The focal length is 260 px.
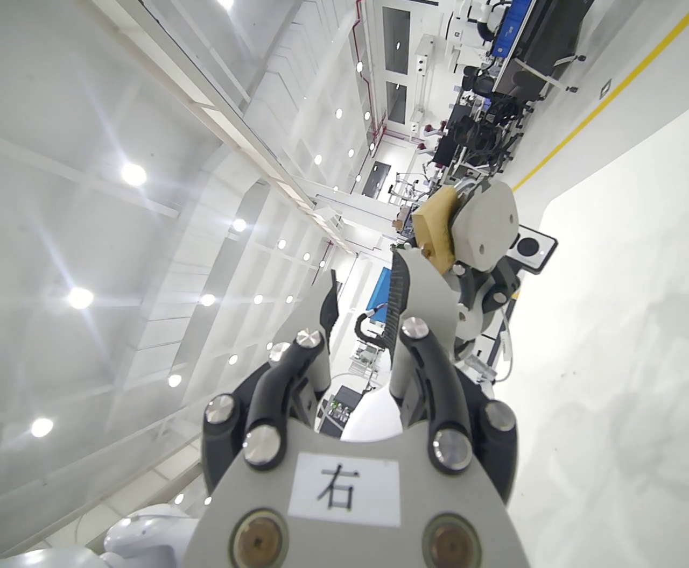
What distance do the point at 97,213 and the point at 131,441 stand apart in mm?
4100

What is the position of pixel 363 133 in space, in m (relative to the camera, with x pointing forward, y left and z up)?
(7.144, -0.440, 3.796)

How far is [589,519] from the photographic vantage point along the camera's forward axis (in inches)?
8.78

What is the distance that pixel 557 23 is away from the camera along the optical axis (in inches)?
87.83

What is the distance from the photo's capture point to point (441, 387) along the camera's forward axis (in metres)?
0.078

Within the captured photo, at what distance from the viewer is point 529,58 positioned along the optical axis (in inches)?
105.30

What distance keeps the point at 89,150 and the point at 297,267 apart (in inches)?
197.12

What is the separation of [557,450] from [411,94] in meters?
7.823

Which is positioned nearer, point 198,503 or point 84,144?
point 84,144

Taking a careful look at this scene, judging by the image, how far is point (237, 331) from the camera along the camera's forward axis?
6.030 m

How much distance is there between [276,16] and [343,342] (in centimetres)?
673.0

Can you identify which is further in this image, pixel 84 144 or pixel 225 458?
pixel 84 144

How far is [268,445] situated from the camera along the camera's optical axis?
0.066m

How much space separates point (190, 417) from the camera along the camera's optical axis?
527.7cm

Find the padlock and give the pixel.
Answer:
(434, 227)

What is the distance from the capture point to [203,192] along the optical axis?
3724mm

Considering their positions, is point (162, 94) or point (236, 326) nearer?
point (162, 94)

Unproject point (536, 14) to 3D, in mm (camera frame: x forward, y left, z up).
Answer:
(2306, -1866, 2534)
